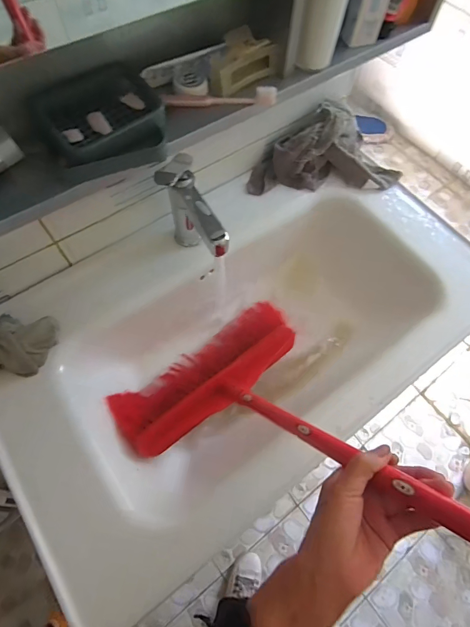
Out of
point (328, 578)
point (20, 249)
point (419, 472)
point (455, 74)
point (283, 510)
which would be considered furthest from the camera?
point (455, 74)

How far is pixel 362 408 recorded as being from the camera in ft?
1.689

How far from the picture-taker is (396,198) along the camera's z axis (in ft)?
2.176

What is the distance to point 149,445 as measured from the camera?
52.5cm

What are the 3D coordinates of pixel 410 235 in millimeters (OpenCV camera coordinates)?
(311, -138, 643)

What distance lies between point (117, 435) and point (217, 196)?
437 mm

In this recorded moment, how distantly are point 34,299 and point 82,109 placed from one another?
0.317m

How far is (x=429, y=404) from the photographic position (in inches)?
51.41

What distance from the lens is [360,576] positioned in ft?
0.896

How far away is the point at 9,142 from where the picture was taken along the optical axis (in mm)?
349

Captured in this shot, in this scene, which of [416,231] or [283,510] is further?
[416,231]

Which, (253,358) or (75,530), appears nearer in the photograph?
(75,530)

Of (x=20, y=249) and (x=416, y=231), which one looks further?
(x=416, y=231)

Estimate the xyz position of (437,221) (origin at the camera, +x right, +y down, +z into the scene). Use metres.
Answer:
(0.362, -0.163, 0.647)

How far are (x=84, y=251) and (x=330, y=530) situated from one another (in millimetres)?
515

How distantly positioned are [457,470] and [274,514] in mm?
1060

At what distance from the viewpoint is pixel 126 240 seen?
2.026 feet

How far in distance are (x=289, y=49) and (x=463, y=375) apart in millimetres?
1332

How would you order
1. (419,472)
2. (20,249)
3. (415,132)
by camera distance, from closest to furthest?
1. (419,472)
2. (20,249)
3. (415,132)

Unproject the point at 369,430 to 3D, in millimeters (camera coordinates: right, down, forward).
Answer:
(466, 405, 1255)

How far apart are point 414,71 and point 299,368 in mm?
1655

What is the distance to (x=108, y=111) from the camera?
37.6 cm

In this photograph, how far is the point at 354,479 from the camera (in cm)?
29.9
